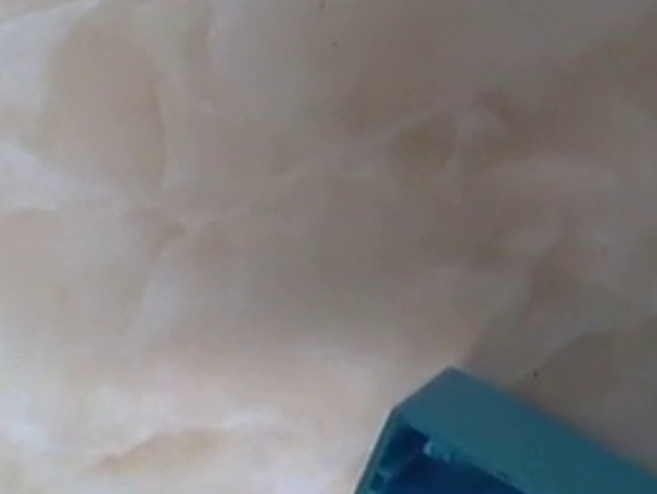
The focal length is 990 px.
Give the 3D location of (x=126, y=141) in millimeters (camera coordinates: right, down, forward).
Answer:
(-28, -15, 147)

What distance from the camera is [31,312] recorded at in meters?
0.158

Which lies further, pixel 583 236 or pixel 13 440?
pixel 13 440

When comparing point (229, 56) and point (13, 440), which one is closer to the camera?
point (229, 56)

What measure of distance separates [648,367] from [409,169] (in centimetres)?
4.0

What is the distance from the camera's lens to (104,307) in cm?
15.2

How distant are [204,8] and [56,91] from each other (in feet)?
0.090

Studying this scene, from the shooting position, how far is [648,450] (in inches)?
4.74

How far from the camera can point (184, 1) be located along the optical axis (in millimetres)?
140

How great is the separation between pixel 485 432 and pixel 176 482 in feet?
0.187

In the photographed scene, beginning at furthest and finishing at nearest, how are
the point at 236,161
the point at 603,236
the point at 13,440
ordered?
1. the point at 13,440
2. the point at 236,161
3. the point at 603,236

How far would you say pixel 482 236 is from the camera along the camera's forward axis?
12.6 centimetres

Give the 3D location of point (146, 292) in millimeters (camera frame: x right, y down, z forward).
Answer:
(-26, 6, 149)

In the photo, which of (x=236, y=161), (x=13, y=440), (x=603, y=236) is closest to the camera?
(x=603, y=236)

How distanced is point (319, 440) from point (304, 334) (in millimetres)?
15

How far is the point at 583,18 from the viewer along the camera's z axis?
11.7cm

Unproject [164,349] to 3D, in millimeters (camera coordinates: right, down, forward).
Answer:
(-23, 15, 149)

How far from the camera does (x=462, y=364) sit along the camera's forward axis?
12.9 cm

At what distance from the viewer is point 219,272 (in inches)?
5.64

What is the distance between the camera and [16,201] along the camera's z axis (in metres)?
0.157

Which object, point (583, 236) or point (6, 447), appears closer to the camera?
point (583, 236)

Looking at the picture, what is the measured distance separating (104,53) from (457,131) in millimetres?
54

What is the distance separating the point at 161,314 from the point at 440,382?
0.046 meters
